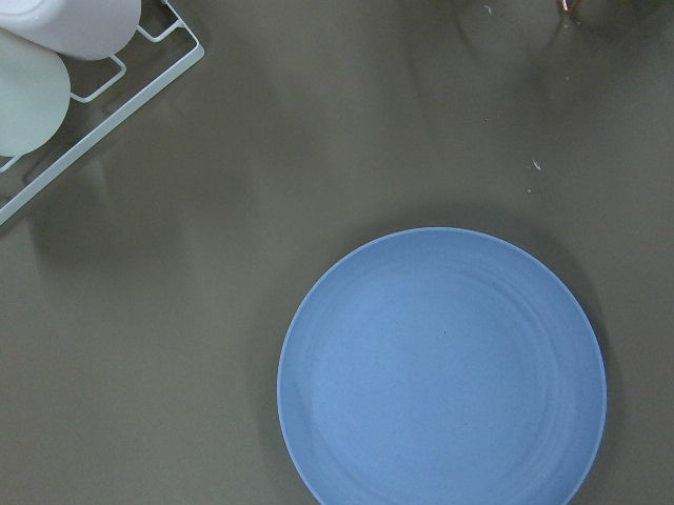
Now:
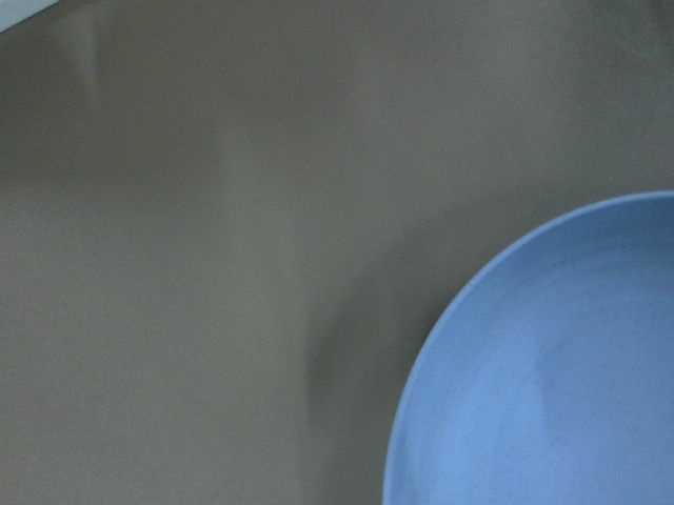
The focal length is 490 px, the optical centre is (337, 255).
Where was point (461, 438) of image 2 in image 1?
[324, 369]
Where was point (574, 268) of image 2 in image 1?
[375, 273]
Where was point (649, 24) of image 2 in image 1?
[417, 120]
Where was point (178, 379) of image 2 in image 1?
[178, 357]
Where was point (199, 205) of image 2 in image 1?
[175, 264]
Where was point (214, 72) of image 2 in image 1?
[172, 187]
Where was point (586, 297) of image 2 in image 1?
[384, 287]
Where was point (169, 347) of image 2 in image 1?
[171, 342]
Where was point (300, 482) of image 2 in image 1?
[247, 401]
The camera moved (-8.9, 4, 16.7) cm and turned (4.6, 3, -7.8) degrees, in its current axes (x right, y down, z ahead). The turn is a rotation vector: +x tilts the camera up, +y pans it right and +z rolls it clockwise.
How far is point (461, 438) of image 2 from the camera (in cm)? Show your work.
Same point in image 1: (324, 369)
Lens distortion: small
Corrected for the turn = (324, 369) rotated by (-4.6, -3, 7.8) degrees = (279, 407)
Parallax in x = 279 - 461 = -182 px
Pixels from centre = 279 - 337 = -58 px
Depth = (focal length * move right - pixels from centre * move ahead) / parallax = (490 * (-8.9) - (-58) * 16.7) / (-182) = (-4361 - (-968.6)) / (-182) = -3392.4 / (-182) = 18.6 cm
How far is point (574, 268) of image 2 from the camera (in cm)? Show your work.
Same point in image 1: (375, 273)
Lens distortion: small
Corrected for the turn = (375, 273) rotated by (-4.6, -3, 7.8) degrees = (344, 316)
Parallax in x = 344 - 574 = -230 px
Pixels from centre = 344 - 337 = 7 px
Depth = (focal length * move right - pixels from centre * move ahead) / parallax = (490 * (-8.9) - 7 * 16.7) / (-230) = (-4361 - 116.9) / (-230) = -4477.9 / (-230) = 19.5 cm
